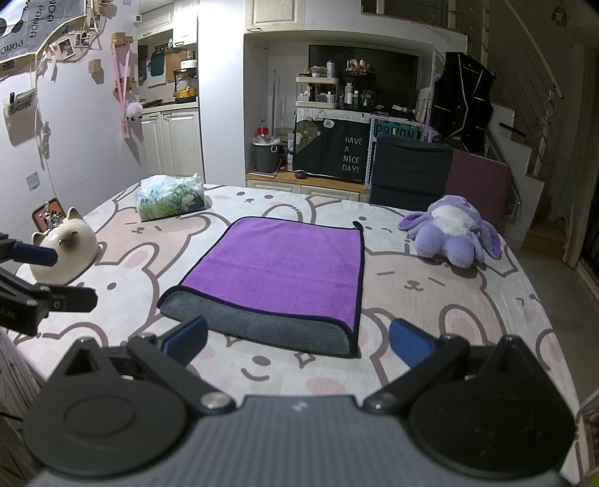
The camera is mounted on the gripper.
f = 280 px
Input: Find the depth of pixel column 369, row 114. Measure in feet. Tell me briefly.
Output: 6.4 feet.
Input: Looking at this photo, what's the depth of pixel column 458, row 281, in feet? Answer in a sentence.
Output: That's 1.6 feet.
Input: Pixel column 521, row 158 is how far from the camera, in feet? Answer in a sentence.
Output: Pixel column 521, row 158 sits about 5.5 feet away.
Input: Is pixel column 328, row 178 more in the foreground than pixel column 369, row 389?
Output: no
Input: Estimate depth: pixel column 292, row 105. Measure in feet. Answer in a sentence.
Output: Its depth is about 8.0 feet.
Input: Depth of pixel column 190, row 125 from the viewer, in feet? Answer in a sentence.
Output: Its depth is about 7.5 feet.
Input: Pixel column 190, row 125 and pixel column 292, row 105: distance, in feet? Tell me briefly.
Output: Around 3.2 feet.
